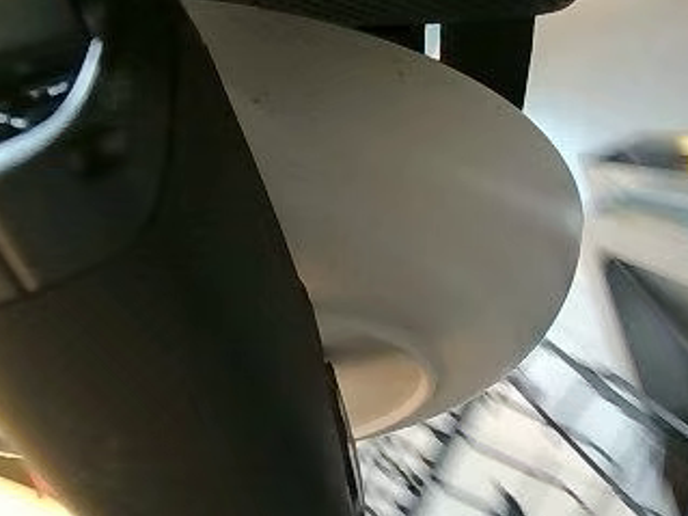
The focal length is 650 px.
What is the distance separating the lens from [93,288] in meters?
0.054

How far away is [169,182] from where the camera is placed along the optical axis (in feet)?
0.174

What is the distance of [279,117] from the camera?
0.287ft

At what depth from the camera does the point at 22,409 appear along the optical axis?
6.4 centimetres

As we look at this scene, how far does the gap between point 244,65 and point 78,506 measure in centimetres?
5.9

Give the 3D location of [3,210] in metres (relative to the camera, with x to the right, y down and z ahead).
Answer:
(-0.026, -0.004, 0.049)

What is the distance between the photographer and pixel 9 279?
0.172ft

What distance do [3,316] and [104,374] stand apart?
0.034 feet

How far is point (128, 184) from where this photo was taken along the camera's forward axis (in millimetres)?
51

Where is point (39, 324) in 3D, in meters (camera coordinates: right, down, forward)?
(-0.027, 0.006, 0.056)

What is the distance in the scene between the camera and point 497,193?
0.341 feet

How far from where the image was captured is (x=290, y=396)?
73 millimetres

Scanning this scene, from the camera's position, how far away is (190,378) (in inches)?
2.50

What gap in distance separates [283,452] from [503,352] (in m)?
0.062

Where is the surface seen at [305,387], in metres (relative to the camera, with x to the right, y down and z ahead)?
(-0.005, 0.015, 0.076)
